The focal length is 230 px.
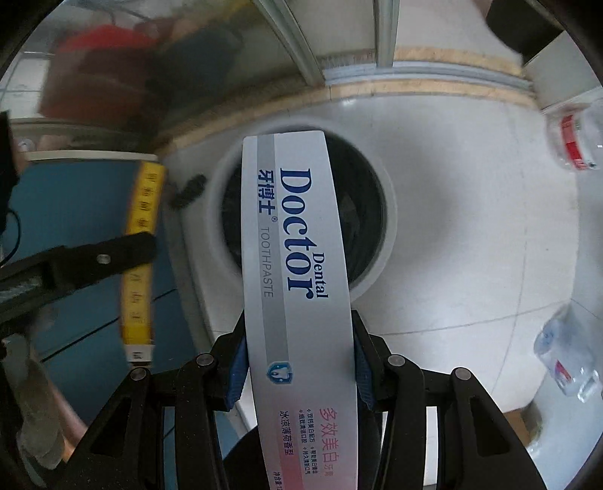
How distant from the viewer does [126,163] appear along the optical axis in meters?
0.404

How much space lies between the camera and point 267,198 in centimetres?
10.4

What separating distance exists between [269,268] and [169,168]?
69.5 cm

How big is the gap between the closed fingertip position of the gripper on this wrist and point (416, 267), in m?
0.457

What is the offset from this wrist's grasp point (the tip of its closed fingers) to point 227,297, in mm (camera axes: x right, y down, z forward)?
(-207, 79, 507)

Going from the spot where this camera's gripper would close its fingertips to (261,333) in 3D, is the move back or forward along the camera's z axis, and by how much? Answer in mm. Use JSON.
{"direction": "back", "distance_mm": 41}

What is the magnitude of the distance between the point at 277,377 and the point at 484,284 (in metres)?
0.607

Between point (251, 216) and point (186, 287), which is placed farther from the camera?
point (186, 287)

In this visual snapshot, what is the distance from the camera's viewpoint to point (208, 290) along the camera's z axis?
0.646 m

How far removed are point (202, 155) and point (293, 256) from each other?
60.8 cm

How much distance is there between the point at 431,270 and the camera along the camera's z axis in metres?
0.489

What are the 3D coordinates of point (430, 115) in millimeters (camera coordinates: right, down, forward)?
(299, -325, 403)

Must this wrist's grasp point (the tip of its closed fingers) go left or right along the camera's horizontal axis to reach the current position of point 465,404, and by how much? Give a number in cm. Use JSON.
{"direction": "right", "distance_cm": 4.9}

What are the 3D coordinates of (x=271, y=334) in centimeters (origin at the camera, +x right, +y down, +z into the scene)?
(-1.1, 3.0, 8.8)

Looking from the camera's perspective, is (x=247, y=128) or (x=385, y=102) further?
(x=247, y=128)

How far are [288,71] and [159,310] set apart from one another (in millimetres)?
646

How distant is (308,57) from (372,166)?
0.311 meters

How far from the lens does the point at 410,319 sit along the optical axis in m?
0.529

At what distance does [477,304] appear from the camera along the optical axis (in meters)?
0.472

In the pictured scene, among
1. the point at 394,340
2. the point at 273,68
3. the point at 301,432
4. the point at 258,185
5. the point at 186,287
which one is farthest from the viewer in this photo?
the point at 186,287

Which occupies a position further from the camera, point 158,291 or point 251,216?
point 158,291

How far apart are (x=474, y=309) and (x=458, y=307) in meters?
0.055

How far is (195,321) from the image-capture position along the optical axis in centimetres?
63.8

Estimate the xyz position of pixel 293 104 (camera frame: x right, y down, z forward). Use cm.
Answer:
(-1.7, -37.0, 47.8)

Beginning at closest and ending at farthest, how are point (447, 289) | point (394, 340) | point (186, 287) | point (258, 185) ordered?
point (258, 185), point (447, 289), point (394, 340), point (186, 287)

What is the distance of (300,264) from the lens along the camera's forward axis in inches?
3.83

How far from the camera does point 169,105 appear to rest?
42.9cm
